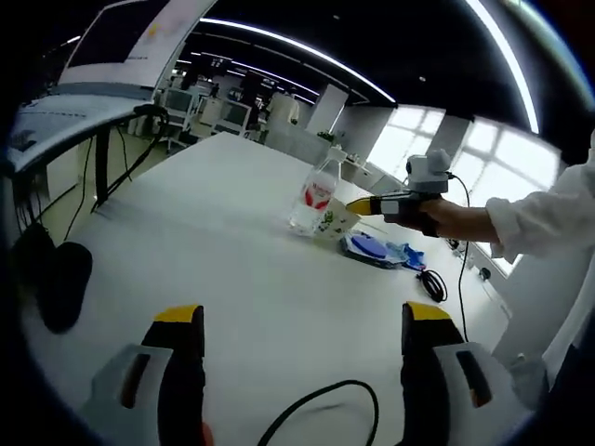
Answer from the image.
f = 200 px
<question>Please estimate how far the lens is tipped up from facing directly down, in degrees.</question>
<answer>64</answer>
